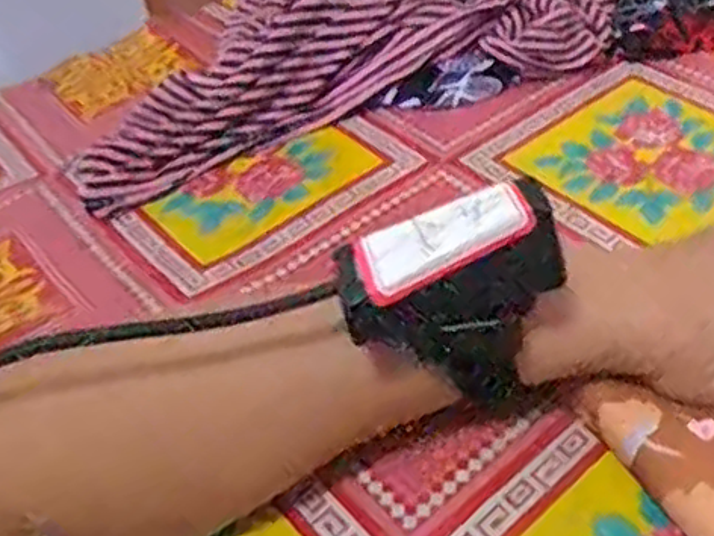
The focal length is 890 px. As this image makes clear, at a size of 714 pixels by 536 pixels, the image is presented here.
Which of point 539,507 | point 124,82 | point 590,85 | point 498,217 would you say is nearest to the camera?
point 498,217

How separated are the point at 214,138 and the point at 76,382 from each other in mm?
219

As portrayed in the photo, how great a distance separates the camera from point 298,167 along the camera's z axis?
484 mm

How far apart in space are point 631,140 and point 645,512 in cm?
21.7

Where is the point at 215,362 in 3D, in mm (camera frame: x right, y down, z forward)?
(-44, 29, 307)

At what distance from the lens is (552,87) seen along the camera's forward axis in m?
0.49

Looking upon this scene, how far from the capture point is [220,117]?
498 mm

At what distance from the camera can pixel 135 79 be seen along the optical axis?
58.9 centimetres

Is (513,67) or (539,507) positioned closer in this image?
(539,507)

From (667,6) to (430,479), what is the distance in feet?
1.11

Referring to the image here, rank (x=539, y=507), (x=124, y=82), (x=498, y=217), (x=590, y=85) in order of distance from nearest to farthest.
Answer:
(x=498, y=217)
(x=539, y=507)
(x=590, y=85)
(x=124, y=82)

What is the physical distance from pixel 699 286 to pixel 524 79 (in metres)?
0.23

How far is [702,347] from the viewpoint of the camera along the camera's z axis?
11.83 inches

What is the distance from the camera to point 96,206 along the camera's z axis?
0.48m

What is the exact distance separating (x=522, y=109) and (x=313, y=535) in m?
0.27

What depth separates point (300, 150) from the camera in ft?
1.62

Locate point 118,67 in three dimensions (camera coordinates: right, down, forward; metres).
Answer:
(-0.148, -0.130, 0.592)

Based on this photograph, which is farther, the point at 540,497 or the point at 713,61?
the point at 713,61

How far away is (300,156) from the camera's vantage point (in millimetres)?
490

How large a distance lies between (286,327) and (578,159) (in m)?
0.21

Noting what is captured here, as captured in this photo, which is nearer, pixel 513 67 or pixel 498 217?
pixel 498 217

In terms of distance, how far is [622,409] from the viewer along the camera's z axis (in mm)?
312

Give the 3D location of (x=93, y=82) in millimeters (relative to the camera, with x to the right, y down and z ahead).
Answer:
(-164, -120, 594)
